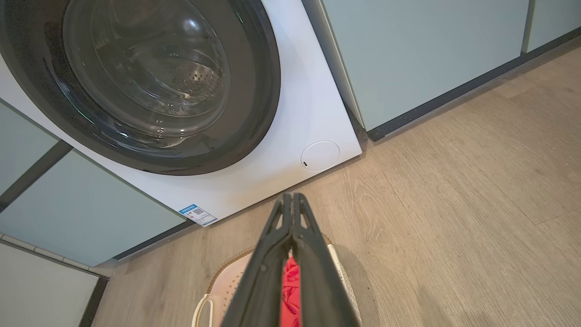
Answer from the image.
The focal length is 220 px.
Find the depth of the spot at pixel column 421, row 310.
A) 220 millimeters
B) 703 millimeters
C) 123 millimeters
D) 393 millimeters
D

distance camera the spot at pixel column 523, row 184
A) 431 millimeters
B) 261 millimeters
A

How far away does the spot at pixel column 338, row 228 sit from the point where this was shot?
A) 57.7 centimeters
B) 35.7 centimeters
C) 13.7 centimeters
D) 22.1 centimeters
A

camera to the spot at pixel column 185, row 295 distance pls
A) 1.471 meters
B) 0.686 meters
B

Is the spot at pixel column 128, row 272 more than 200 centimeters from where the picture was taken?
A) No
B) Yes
A

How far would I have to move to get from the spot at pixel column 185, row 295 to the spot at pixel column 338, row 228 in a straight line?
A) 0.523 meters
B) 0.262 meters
A

